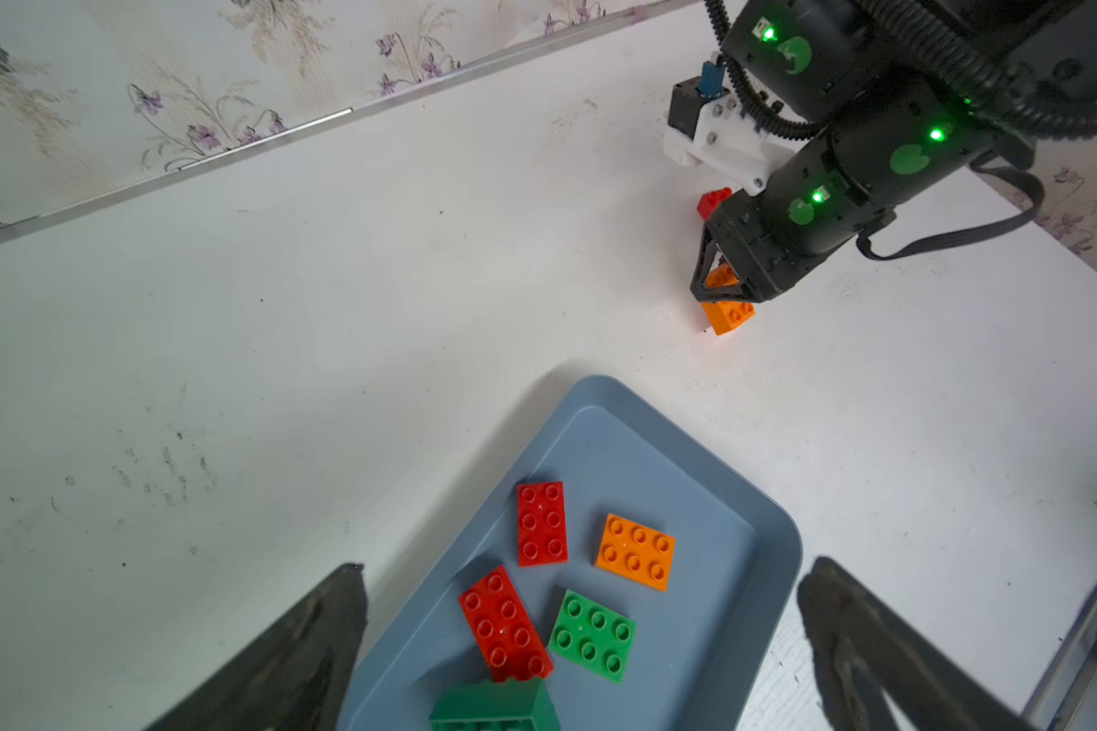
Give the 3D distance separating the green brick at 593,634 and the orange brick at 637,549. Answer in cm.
5.4 cm

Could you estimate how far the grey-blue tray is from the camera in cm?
34.0 cm

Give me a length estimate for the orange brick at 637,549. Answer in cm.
4.8 cm

